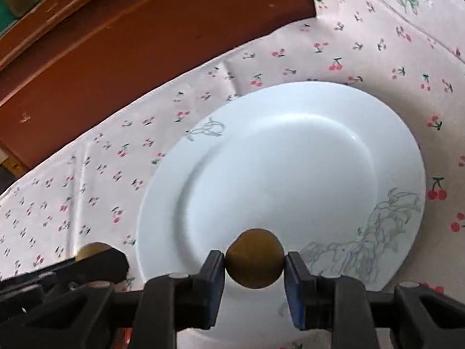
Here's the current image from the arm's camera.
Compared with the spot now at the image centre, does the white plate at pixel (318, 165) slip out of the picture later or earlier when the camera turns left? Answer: Earlier.
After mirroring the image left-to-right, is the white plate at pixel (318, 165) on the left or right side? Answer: Left.
